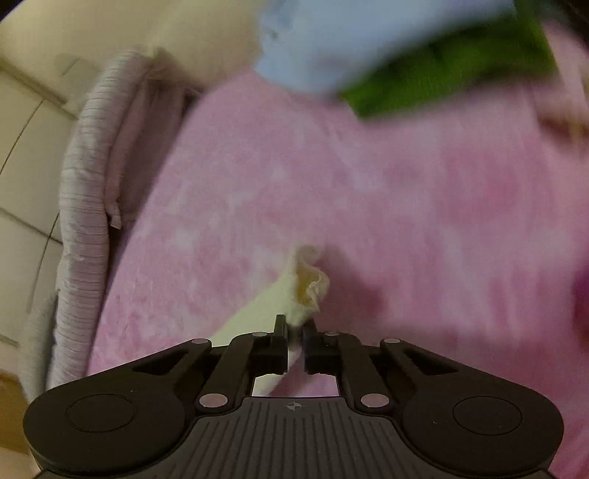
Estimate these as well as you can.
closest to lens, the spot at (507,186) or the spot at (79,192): The spot at (507,186)
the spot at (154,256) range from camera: 0.438 metres
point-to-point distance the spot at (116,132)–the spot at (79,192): 0.176 metres
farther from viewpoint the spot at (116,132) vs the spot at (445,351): The spot at (116,132)
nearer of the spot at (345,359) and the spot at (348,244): The spot at (345,359)
